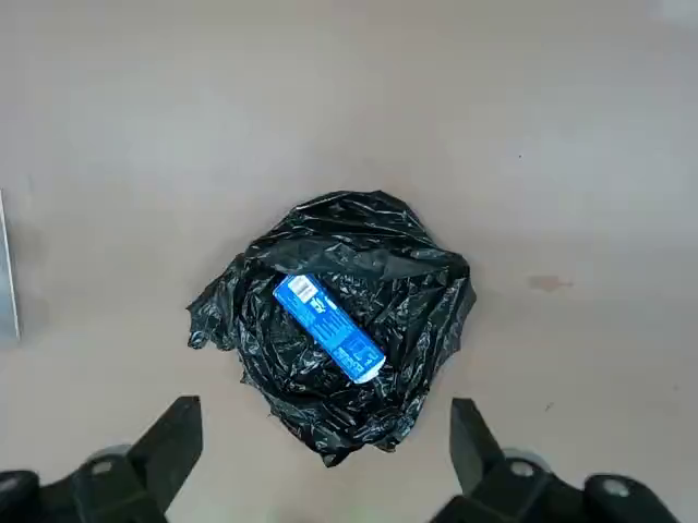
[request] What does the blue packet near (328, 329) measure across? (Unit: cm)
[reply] ~6cm.
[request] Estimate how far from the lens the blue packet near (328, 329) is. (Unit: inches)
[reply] ~23in.
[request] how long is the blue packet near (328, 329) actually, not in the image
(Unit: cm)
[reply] ~19cm.
